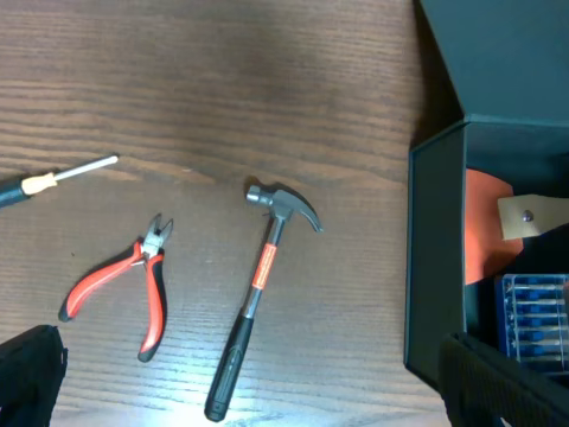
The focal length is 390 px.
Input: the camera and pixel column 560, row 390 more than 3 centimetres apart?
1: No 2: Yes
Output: 2
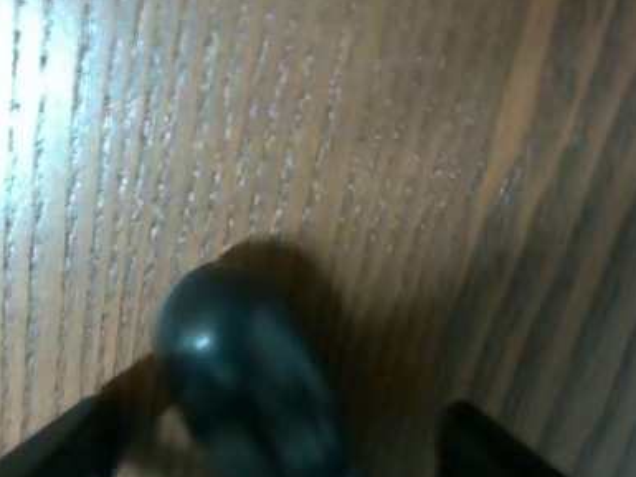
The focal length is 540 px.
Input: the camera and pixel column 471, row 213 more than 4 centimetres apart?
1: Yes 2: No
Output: 1
